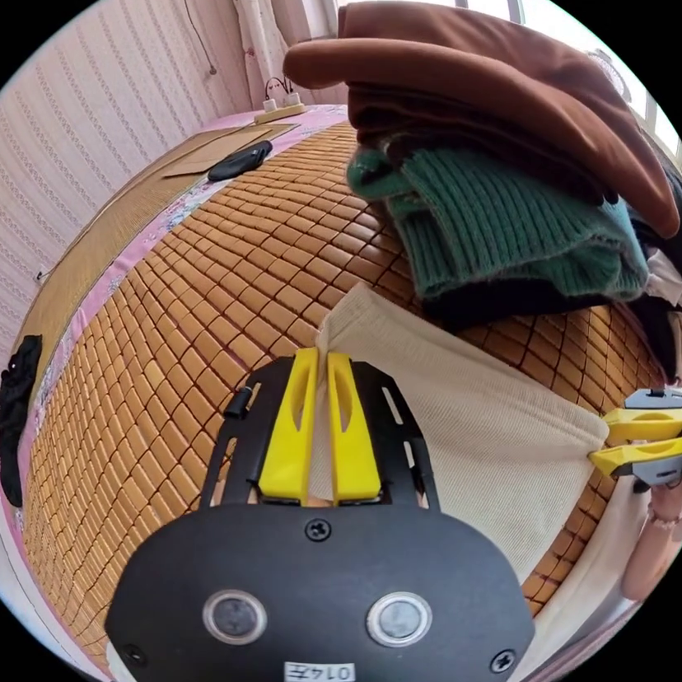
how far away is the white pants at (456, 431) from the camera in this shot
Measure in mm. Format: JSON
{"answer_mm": 166}

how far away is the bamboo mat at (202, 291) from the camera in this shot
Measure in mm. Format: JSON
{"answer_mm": 288}

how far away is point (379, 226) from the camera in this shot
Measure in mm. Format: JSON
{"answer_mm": 292}

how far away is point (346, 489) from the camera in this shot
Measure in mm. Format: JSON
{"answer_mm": 60}

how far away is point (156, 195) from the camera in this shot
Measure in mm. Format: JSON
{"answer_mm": 512}

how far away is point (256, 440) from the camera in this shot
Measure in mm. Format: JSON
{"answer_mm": 71}

